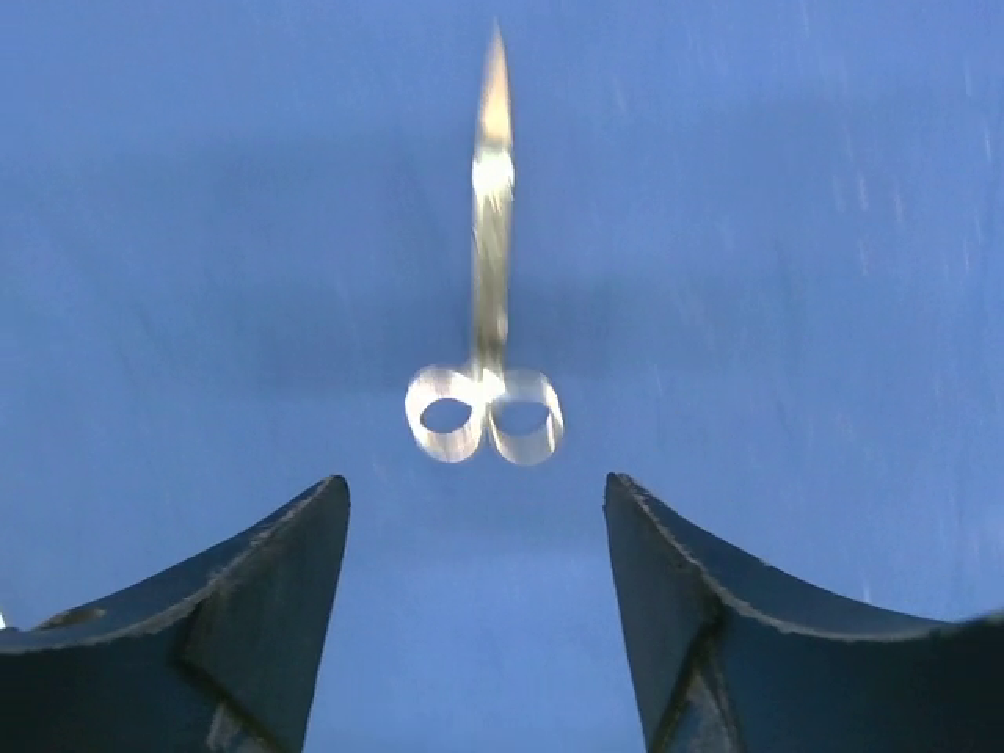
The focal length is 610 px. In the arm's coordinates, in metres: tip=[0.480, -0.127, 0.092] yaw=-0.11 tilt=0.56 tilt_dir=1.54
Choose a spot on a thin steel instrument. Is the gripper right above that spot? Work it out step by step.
Thin steel instrument: pixel (482, 383)
Going straight down, the gripper lands at: (495, 398)
Offset right in the image ≈ -0.005 m
Offset up in the image ≈ 0.006 m
Image right, in the arm's axes = (cos(yaw), sin(yaw)) = (cos(-0.11), sin(-0.11)) = (0.994, -0.110)
Image up, in the arm's axes = (-sin(yaw), cos(yaw)) = (0.110, 0.994)
Move = offset right × image right + offset up × image up = -0.005 × (0.994, -0.110) + 0.006 × (0.110, 0.994) = (-0.004, 0.007) m
New position = tip + move = (0.480, -0.127) + (-0.004, 0.007) = (0.476, -0.120) m
Distance to move = √((-0.004)² + 0.007²) = 0.008 m
Lined up (within 0.02 m)? 0.008 < 0.02, so yes
